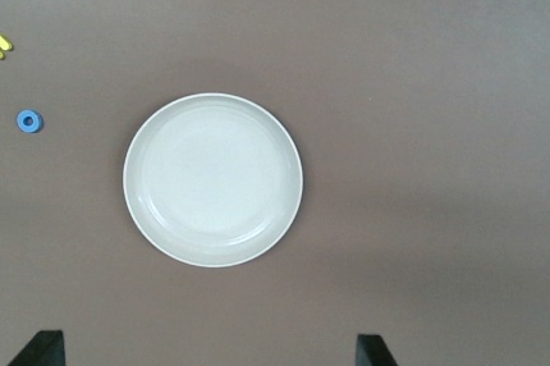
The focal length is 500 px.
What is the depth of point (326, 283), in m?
0.599
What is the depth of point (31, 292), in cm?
60.6
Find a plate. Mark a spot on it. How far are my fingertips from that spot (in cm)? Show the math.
Where the fingertips would meet: pixel (214, 344), depth ~ 16.4 cm
Plate: pixel (211, 178), depth ~ 56.6 cm
Ahead = object depth - fingertip depth = 56.6 - 16.4 = 40.2 cm
Right of the fingertips ~ -3.0 cm
Down from the fingertips ~ -4.4 cm
Total distance = sqrt(ahead**2 + right**2 + down**2) = sqrt(40.2**2 + (-3.0)**2 + (-4.4)**2) = 40.6 cm
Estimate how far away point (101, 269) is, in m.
0.599
